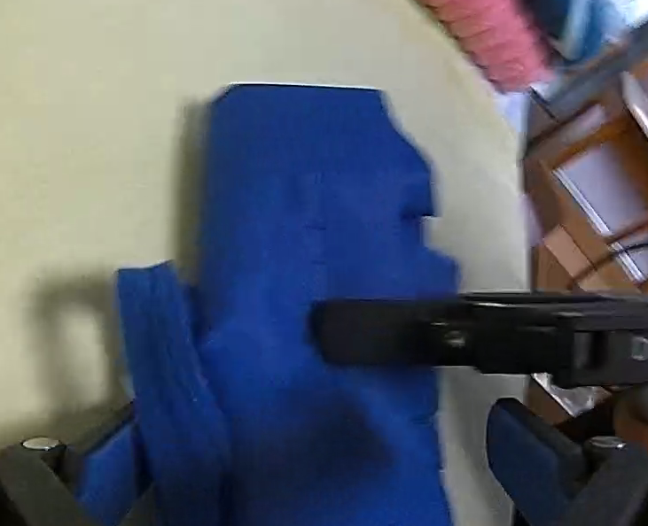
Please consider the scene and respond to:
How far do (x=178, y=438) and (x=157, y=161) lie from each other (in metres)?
0.103

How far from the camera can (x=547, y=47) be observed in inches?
22.07

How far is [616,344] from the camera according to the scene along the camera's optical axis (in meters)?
0.150

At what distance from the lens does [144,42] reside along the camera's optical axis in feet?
0.748

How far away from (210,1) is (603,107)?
129.2cm

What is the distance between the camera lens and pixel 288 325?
0.175 meters

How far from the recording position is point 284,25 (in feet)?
1.027

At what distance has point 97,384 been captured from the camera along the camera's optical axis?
15.4 cm

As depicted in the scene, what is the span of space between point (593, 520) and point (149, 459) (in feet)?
0.297

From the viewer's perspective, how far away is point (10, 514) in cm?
7.9

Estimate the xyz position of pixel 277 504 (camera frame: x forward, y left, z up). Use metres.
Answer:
(0.140, 0.011, -0.054)

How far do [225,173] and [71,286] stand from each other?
2.42 inches

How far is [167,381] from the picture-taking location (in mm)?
140

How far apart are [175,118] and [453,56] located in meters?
0.357

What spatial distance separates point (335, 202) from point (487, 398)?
0.128m

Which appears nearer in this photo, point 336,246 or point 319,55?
point 336,246

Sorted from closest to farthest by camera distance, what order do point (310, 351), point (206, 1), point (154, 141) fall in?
point (310, 351) < point (154, 141) < point (206, 1)

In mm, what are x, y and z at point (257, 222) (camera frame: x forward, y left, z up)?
(189, 19, 12)

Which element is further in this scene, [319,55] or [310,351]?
[319,55]

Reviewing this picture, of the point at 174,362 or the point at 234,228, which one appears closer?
the point at 174,362

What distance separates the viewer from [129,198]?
0.190 m

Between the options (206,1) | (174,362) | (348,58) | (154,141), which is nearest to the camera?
(174,362)

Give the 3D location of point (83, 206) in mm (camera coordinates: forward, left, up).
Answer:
(176, 68, 16)
